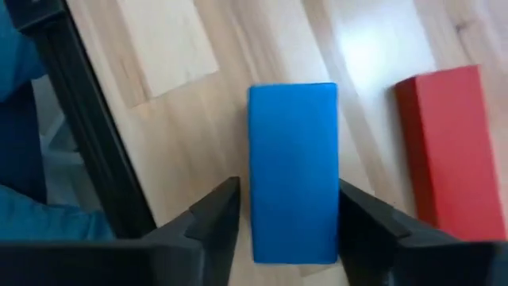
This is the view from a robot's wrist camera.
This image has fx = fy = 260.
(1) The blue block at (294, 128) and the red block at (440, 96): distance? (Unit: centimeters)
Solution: Around 5.7 cm, point to point.
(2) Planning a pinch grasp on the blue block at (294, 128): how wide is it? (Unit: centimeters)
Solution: roughly 3.0 cm
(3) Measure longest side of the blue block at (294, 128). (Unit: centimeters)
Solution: Best guess, 6.1 cm.
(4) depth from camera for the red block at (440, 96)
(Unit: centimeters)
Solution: Somewhere near 9.5 cm.
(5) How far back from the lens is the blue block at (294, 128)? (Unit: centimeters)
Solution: Close to 8.6 cm.
